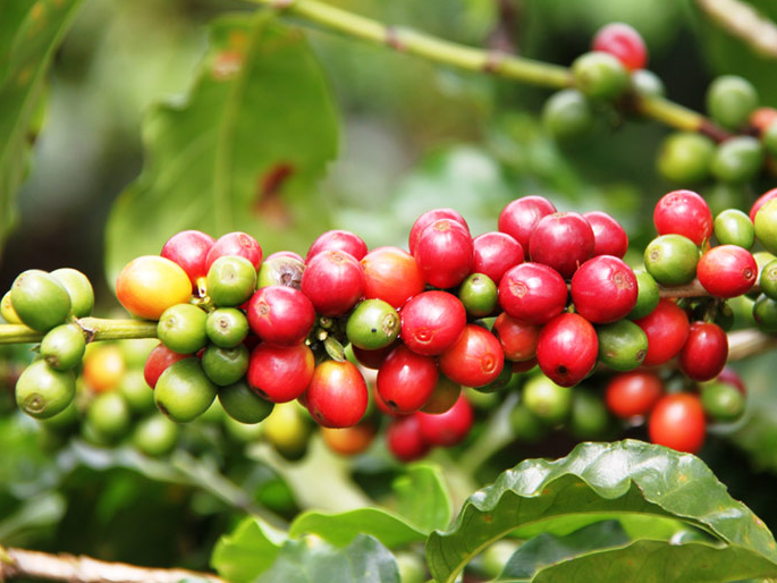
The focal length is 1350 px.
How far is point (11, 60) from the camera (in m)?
0.42
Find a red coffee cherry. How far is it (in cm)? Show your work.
Location: (567, 349)
Edge pixels: (562, 386), (573, 314)
Size in pixels = sqrt((573 - 562)**2 + (386 - 314)**2) = 73 px
Real size ~ 1.5 cm
Distance from the camera = focal length * real size / size in pixels = 1350 * 1.5 / 73 = 27.7 cm
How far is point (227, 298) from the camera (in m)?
0.28
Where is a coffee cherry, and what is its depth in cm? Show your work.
Location: (152, 286)
Edge pixels: (117, 290), (191, 281)
Size in pixels = sqrt((191 - 117)**2 + (290 - 281)**2) = 75 px
Real size ~ 1.6 cm
Distance from the camera = focal length * real size / size in pixels = 1350 * 1.6 / 75 = 28.8 cm
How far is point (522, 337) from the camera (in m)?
0.30
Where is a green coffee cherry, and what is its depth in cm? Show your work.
Location: (44, 390)
Edge pixels: (15, 396), (75, 383)
Size in pixels = sqrt((75 - 15)**2 + (396 - 383)**2) = 61 px
Real size ~ 1.3 cm
Distance from the camera = focal length * real size / size in pixels = 1350 * 1.3 / 61 = 28.8 cm
